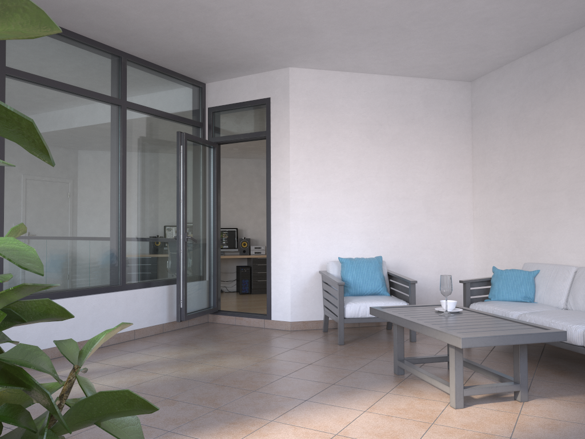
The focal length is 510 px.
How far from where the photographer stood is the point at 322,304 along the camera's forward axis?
5622 mm

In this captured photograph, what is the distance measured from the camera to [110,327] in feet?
15.9

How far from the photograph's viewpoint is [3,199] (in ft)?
13.2

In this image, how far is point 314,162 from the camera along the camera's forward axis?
18.5 feet

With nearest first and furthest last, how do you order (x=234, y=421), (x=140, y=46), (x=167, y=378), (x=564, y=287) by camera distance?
(x=234, y=421) → (x=167, y=378) → (x=564, y=287) → (x=140, y=46)

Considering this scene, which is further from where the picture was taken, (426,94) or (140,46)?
(426,94)

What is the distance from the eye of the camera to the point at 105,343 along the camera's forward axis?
4.80m

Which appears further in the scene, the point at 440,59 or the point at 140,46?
the point at 440,59

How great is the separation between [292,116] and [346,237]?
1.48 meters

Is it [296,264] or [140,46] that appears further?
[296,264]

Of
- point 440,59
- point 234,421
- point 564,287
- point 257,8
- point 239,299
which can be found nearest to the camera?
point 234,421

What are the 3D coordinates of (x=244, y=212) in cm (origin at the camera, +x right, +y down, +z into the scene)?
(-98, -15, 1032)

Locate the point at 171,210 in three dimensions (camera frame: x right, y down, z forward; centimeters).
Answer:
(-136, -11, 568)

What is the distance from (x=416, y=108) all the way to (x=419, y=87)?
0.27 metres

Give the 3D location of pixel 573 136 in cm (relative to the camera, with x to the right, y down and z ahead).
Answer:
(259, -76, 465)

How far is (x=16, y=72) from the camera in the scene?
4.13 m

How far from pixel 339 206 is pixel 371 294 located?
108 centimetres

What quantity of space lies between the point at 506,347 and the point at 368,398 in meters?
2.04

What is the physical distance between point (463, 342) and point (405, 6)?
2.74 m

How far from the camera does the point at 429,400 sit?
3200 mm

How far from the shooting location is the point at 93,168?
4.80 m

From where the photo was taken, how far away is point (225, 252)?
402 inches

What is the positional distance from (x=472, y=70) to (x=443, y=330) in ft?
12.4
